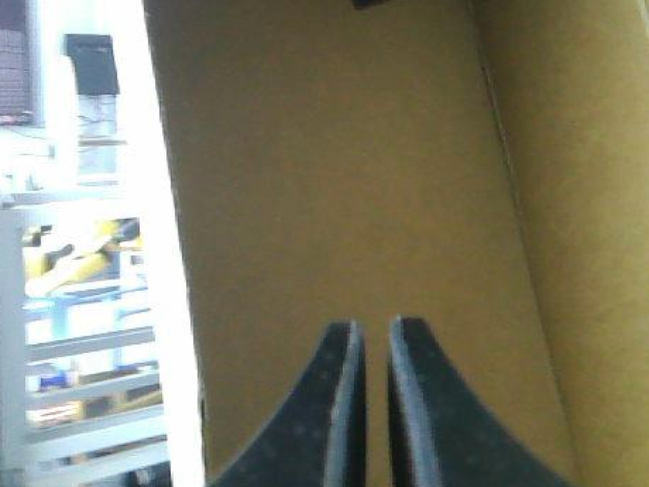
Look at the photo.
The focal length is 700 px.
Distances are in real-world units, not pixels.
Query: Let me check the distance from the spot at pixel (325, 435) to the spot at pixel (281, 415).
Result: The distance separating the spot at pixel (325, 435) and the spot at pixel (281, 415) is roughly 0.008 m.
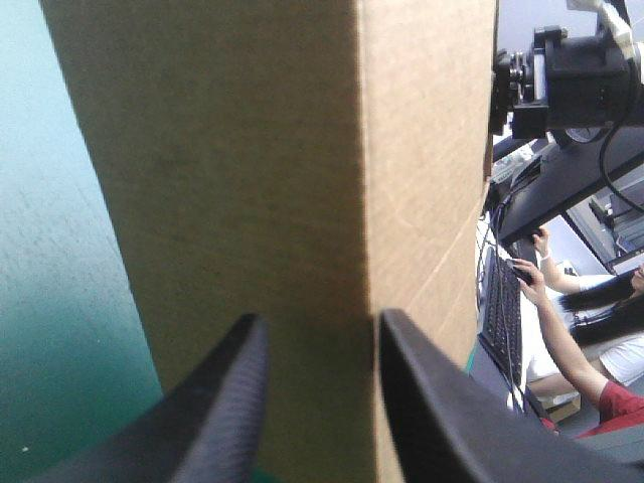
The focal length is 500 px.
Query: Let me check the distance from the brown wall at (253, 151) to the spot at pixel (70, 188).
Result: The distance separating the brown wall at (253, 151) and the spot at pixel (70, 188) is roughly 0.362 m.
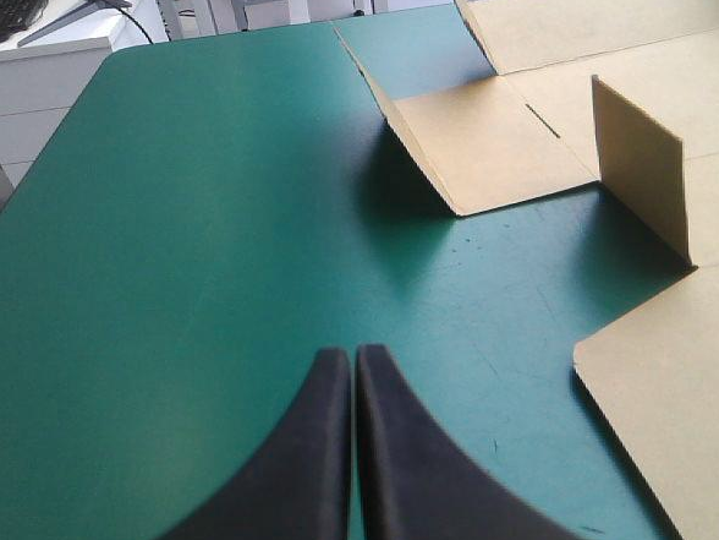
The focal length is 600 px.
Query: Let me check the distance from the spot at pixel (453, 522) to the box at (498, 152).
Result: The distance separating the spot at pixel (453, 522) and the box at (498, 152) is roughly 0.430 m.
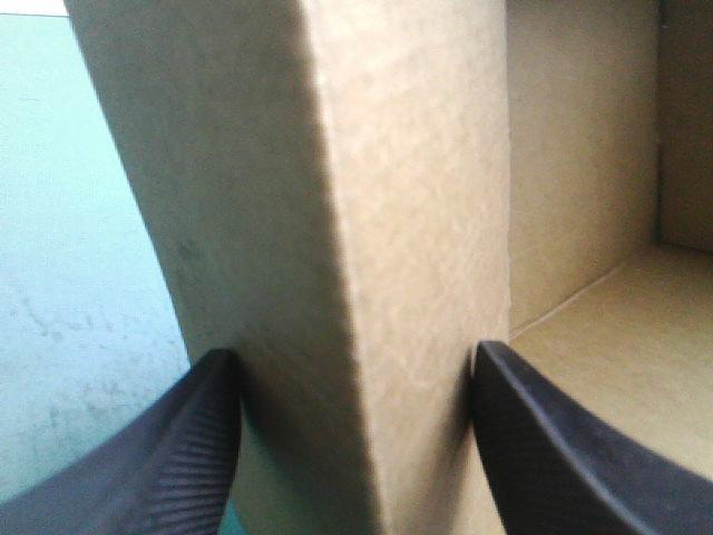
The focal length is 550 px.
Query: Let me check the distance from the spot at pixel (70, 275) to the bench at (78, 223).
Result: The distance separating the spot at pixel (70, 275) and the bench at (78, 223) is roughly 0.041 m.
